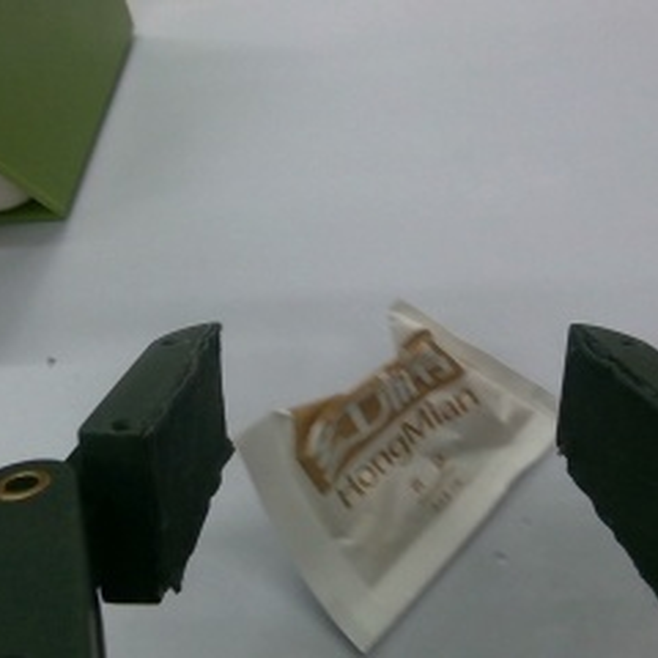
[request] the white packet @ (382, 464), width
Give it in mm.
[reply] I'd estimate 44 mm.
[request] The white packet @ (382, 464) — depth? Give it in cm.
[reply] The camera is 12.7 cm from the white packet @ (382, 464).
